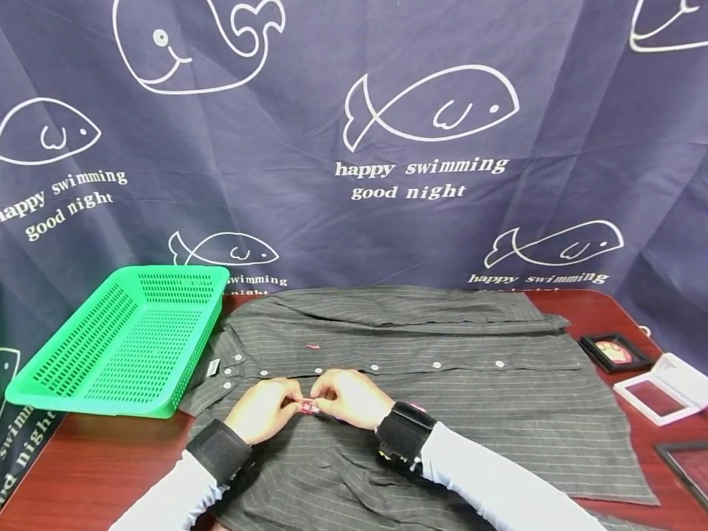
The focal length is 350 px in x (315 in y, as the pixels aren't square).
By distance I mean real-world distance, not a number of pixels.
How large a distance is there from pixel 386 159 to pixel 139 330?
0.612 metres

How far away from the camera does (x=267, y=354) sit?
620mm

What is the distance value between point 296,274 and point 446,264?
30.1 centimetres

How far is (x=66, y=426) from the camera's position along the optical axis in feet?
1.667

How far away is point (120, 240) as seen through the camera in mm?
655

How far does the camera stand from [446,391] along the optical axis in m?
0.585

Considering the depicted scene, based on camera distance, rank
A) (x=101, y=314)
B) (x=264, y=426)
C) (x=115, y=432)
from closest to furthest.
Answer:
(x=264, y=426) → (x=115, y=432) → (x=101, y=314)

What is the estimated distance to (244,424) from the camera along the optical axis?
1.377 feet

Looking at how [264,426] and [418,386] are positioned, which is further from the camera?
[418,386]

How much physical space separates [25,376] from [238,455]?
0.384 metres

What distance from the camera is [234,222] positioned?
62.9 cm

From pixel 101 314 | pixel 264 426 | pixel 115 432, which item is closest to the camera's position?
pixel 264 426

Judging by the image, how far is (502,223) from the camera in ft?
2.129

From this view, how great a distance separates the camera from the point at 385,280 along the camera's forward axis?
29.37 inches

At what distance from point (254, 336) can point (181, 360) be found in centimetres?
17.2

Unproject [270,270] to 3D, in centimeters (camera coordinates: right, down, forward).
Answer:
(-17.9, 1.3, 72.1)

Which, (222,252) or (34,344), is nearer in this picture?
(34,344)

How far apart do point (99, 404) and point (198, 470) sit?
192 mm

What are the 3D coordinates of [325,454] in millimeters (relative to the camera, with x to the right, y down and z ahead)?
(-41, 295, 488)

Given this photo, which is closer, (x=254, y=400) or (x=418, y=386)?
(x=254, y=400)

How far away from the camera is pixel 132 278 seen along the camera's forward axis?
0.698 meters

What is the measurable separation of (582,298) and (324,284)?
0.539 meters

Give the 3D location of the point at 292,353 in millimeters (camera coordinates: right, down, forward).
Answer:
(-112, 179, 625)
